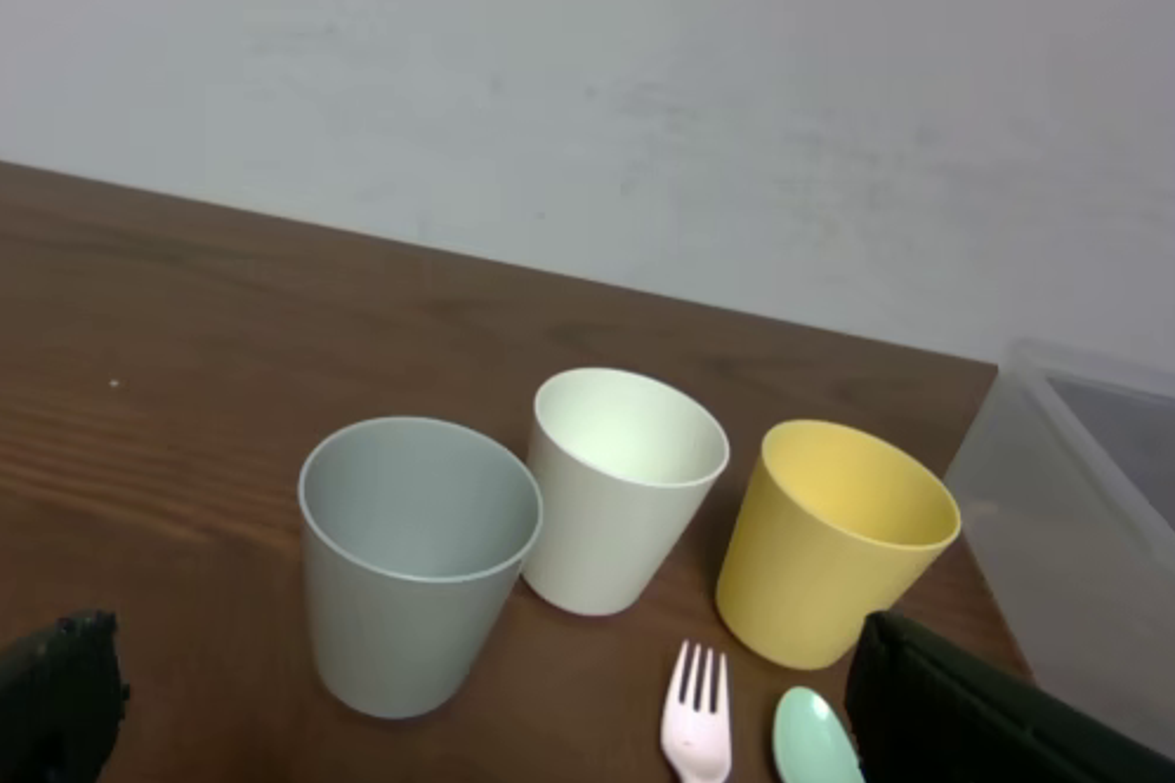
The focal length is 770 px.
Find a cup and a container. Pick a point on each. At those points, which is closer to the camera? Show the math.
Cup: pixel (850, 569), depth: about 27.7 cm
Container: pixel (1086, 477), depth: about 31.8 cm
Depths: 27.7 < 31.8
Closer: cup
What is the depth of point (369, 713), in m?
0.266
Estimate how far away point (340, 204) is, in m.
0.600
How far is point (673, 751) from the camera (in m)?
0.272
